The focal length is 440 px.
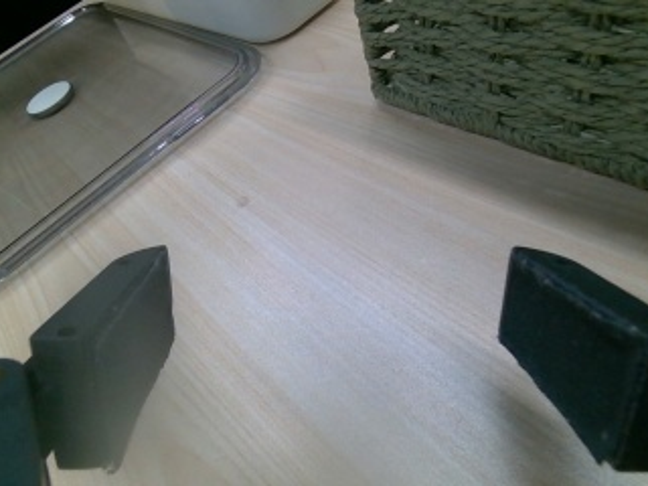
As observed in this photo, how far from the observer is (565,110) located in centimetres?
14.0

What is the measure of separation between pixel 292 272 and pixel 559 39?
0.108m

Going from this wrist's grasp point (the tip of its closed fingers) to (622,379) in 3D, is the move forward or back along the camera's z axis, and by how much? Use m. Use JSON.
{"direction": "back", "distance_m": 0.050}

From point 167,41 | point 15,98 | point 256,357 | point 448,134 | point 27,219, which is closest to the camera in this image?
point 256,357

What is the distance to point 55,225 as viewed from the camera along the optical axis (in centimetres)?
20.6

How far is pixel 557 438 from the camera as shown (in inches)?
4.25

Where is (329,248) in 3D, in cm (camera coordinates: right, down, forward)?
(0.2, 0.2, 16.1)

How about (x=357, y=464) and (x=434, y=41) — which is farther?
(x=434, y=41)

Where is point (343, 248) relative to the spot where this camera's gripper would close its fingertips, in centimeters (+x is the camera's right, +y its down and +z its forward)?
(0.5, -0.4, 4.6)

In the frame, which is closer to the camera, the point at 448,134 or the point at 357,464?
the point at 357,464

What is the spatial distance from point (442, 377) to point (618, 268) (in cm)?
5.9

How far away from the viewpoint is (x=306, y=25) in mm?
266

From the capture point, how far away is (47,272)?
197 millimetres

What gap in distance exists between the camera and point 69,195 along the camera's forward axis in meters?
0.228

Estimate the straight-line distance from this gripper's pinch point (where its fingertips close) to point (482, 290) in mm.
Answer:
52

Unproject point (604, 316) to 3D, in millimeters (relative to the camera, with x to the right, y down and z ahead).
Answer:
(41, 11, 66)

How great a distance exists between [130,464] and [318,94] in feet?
0.582

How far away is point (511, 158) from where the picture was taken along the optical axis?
0.532 ft

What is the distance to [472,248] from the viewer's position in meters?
0.145

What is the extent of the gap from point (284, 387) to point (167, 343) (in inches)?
1.96

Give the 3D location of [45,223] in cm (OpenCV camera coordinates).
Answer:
(-13.7, -0.9, 20.6)

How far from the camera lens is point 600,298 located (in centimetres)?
7.0

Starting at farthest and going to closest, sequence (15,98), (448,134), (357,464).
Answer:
(15,98)
(448,134)
(357,464)

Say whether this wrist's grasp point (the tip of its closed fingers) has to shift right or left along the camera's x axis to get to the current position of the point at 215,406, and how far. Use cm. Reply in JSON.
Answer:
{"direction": "left", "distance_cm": 3.6}

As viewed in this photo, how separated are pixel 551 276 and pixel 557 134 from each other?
0.089m

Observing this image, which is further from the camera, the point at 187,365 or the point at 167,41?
the point at 167,41

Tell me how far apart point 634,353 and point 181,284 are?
14.6cm
